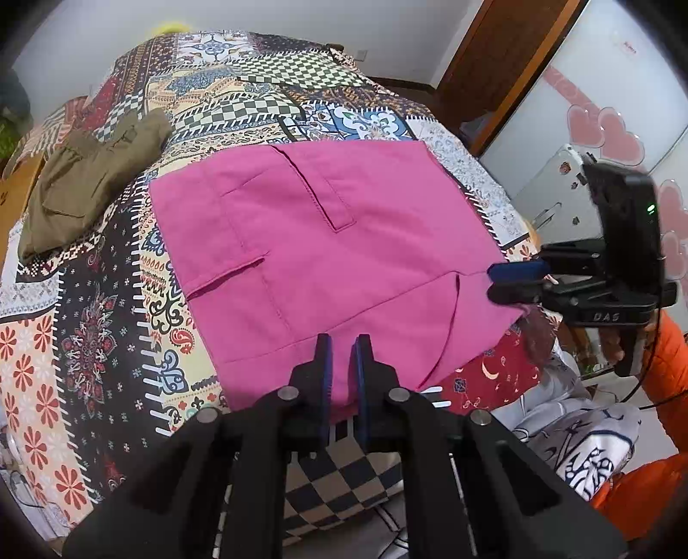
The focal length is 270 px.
Camera-to-pixel (x=226, y=214) range?
A) 8.9 cm
B) 14.4 cm
C) 23.1 cm
D) 37.2 cm
Answer:
B
Tell me how far into the scene pixel (x=435, y=382) sits, measured from the camera.
A) 8.0 cm
B) 13.0 cm
Answer:
B
Looking at this photo, is pixel (x=409, y=144) farther from the camera than pixel (x=391, y=470)?
A) Yes
B) No
Answer:
A
